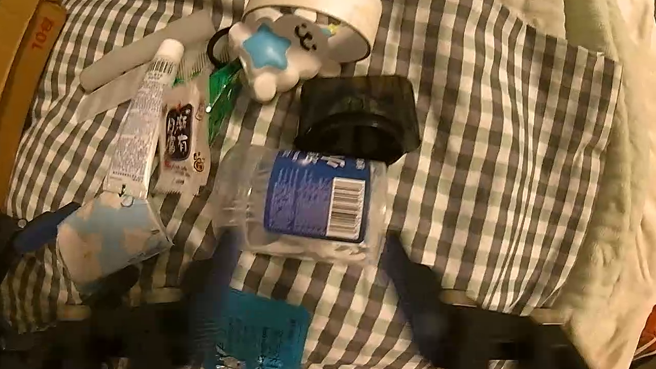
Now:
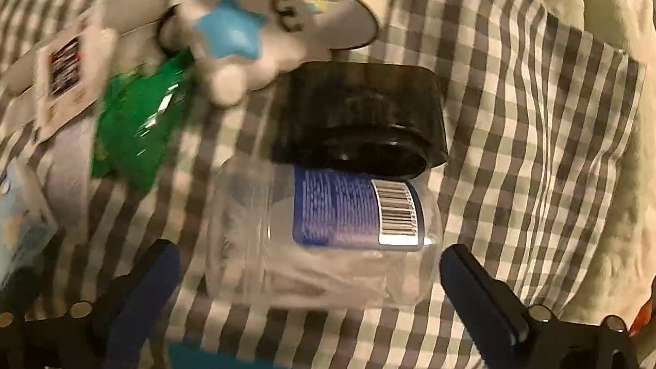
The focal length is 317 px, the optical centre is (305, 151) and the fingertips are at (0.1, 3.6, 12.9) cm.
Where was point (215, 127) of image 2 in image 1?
[253, 119]
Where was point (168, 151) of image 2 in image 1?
[217, 137]
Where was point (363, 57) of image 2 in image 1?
[365, 67]
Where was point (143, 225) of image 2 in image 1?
[194, 193]
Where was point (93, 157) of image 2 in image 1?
[157, 139]
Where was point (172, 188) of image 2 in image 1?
[219, 164]
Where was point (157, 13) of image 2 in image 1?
[210, 35]
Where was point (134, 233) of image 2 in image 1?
[185, 198]
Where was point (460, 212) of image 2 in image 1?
[446, 191]
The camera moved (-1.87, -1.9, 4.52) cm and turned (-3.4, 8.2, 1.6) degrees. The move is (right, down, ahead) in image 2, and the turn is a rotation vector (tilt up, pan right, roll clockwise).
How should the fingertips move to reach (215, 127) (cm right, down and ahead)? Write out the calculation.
Match in image 1: (253, 119)
Lens distortion: small
Corrected for the turn = (253, 119) rotated by (3.4, -8.2, -1.6) degrees = (203, 101)
Disparity in y = 101 - 127 = -26 px
Pixels from centre = 101 - 151 = -50 px
Depth = (focal length * move down - pixels from centre * move ahead) / disparity = (317 * (-1.9) - (-50) * 4.52) / (-26) = (-602.3 - (-226)) / (-26) = -376.3 / (-26) = 14.5 cm
Right of the camera = (x - centre x) * depth / focal length = (215 - 305) * 14.5 / 317 = -4.1 cm
Down from the camera = (y - centre y) * depth / focal length = (127 - 151) * 14.5 / 317 = -1.1 cm
From the fingertips = (right, down, depth) - fingertips = (-4.1, -1.1, 14.5) - (0.1, 3.6, 12.9) = (-4.2, -4.7, 1.6) cm
If I closed now, would that point be between the fingertips? no
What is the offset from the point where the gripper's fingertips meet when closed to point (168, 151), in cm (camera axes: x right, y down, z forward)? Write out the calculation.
Match in image 1: (217, 137)
Lens distortion: small
Corrected for the turn = (217, 137) rotated by (3.4, -8.2, -1.6) degrees = (165, 120)
Disparity in y = 120 - 151 = -31 px
Pixels from centre = 120 - 151 = -31 px
Depth = (focal length * move down - pixels from centre * move ahead) / disparity = (317 * (-1.9) - (-31) * 4.52) / (-31) = (-602.3 - (-140.12)) / (-31) = -462.18 / (-31) = 14.9 cm
Right of the camera: about -6.9 cm
Down from the camera: about 0.0 cm
From the fingertips = (right, down, depth) - fingertips = (-6.9, 0.0, 14.9) - (0.1, 3.6, 12.9) = (-7.0, -3.6, 2.0) cm
If I closed now, would that point be between the fingertips? no
